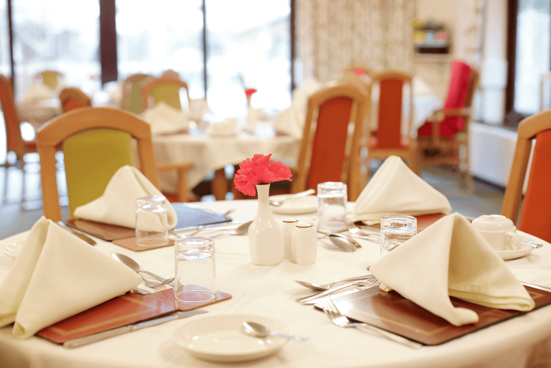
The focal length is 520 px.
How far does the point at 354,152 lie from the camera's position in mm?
2459

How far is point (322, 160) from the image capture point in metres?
2.56

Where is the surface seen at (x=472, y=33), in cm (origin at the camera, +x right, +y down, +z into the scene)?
(238, -182, 627)

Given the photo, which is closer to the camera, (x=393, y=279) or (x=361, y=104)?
(x=393, y=279)

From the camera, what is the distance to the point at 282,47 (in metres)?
7.57

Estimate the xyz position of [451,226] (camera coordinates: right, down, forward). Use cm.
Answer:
(26, 6, 78)

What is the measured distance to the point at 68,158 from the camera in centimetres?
169

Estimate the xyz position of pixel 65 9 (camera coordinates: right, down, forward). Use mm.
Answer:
(-2856, -2372, 7035)

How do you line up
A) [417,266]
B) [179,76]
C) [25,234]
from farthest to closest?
[179,76]
[25,234]
[417,266]

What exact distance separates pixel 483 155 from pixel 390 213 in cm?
443

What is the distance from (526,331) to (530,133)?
3.04 feet

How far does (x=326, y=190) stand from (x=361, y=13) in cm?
649

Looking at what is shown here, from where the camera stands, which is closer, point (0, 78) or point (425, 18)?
point (0, 78)

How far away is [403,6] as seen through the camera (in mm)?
7203

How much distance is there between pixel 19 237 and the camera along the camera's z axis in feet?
3.97

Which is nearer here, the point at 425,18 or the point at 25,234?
the point at 25,234

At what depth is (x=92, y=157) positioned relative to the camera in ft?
5.68

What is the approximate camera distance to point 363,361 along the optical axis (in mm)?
618

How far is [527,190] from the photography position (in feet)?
4.81

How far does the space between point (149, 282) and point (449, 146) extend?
15.4ft

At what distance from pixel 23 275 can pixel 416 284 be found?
58 centimetres

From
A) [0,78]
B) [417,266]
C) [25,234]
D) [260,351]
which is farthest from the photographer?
[0,78]

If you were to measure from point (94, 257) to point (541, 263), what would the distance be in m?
0.81
